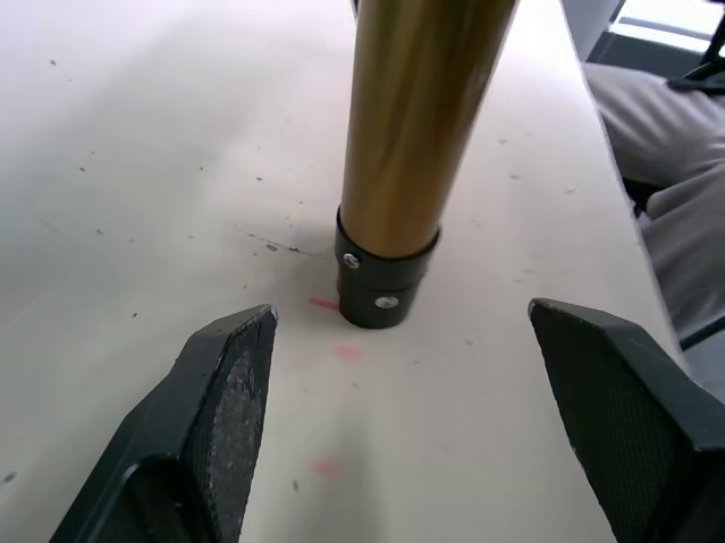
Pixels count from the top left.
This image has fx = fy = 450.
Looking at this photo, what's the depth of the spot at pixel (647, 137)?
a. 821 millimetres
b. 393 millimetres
a.
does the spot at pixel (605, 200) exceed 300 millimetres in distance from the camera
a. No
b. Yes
a.
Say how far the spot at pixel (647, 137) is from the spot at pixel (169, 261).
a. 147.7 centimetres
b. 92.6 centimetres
b.
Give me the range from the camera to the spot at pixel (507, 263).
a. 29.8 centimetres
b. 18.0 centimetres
b.
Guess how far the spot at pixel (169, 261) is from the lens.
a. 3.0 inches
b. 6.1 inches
b.
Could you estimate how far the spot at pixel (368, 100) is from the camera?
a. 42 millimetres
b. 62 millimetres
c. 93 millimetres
c.
